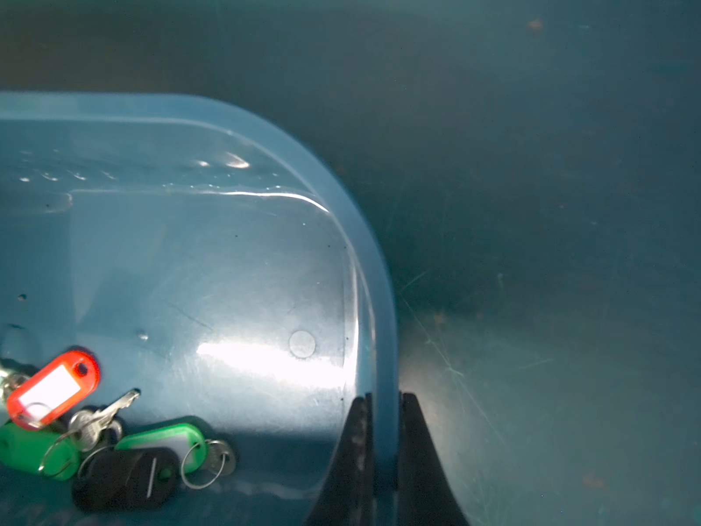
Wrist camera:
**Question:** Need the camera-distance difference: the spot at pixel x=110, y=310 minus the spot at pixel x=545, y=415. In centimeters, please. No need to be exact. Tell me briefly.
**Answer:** Looks like 2 cm.

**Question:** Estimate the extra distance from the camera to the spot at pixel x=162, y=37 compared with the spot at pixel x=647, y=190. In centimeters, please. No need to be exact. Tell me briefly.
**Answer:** That's about 3 cm.

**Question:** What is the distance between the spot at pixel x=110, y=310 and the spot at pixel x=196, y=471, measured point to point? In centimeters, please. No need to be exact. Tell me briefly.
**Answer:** Approximately 8 cm.

